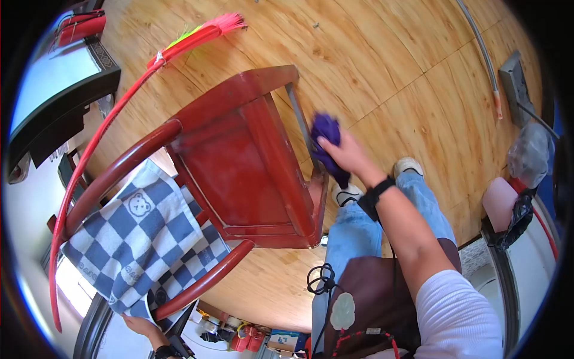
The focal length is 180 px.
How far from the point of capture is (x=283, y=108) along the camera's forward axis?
552mm

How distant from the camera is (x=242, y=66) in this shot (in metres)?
0.489

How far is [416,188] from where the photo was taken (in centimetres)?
42.9

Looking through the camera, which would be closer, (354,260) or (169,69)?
(354,260)

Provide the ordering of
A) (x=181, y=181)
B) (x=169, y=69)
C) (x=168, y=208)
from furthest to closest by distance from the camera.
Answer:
(x=169, y=69) → (x=181, y=181) → (x=168, y=208)

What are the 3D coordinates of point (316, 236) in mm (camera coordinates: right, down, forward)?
(63, 119, 380)

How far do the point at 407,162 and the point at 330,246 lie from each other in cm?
36.7

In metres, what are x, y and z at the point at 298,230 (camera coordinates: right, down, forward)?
(0.022, 0.101, 0.366)

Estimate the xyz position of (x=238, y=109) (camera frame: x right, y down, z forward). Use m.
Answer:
(-0.075, -0.108, 0.259)

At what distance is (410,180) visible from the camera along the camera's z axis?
466 mm

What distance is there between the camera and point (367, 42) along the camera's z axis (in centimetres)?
36.9

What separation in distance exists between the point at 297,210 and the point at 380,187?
0.536 feet

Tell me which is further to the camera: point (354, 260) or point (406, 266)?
point (354, 260)

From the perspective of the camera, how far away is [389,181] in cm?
31.7

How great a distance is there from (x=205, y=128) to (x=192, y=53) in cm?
45.4

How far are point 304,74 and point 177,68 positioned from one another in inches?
19.21

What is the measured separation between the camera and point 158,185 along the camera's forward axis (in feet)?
1.042

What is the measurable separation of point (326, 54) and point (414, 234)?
49.0 cm

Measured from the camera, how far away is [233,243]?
0.462 metres

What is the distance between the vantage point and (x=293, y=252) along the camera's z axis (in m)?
0.983

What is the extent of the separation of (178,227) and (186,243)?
43mm

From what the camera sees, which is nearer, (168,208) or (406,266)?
(406,266)

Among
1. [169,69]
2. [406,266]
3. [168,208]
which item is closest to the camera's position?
[406,266]
